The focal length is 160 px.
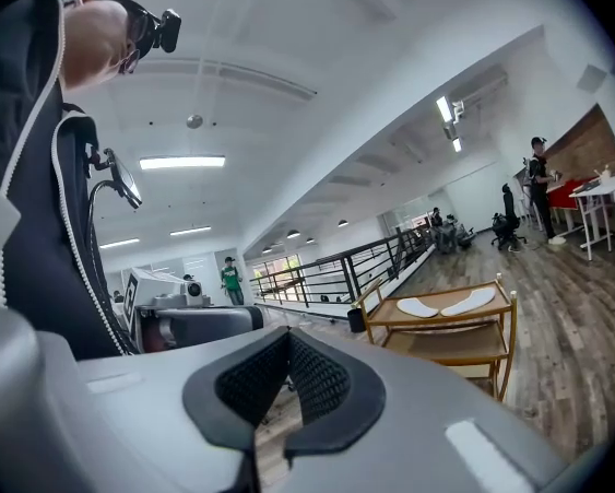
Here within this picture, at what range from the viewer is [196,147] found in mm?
2356

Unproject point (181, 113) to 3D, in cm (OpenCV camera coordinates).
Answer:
(-180.5, -199.5, 161.7)

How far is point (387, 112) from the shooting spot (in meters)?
1.41

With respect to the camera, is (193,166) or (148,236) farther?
(148,236)

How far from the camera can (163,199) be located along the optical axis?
331.3 centimetres

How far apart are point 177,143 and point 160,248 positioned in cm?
379.3

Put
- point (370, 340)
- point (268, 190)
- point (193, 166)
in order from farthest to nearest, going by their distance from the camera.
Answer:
point (268, 190) → point (193, 166) → point (370, 340)

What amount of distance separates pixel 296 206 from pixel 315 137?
128.0 cm

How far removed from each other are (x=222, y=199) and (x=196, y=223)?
1.52 meters

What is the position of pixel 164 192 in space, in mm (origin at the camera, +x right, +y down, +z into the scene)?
(-3499, -1336, 3102)

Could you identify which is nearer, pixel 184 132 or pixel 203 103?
pixel 203 103

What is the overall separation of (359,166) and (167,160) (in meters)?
5.18

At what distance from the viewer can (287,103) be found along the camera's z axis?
7.167 feet

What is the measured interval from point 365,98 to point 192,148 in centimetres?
291.8

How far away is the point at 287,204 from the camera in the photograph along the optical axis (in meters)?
3.15

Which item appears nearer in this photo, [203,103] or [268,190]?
[203,103]

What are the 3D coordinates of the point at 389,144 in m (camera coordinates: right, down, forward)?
(2.375, -2.854, 4.059)

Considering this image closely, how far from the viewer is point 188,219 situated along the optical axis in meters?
4.76

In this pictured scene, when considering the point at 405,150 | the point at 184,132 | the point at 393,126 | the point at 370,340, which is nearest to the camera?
the point at 370,340

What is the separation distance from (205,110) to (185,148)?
882mm

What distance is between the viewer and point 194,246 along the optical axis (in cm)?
481.2

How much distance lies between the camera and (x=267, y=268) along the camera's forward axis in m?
5.79

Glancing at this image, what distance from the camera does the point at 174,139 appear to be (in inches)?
77.44
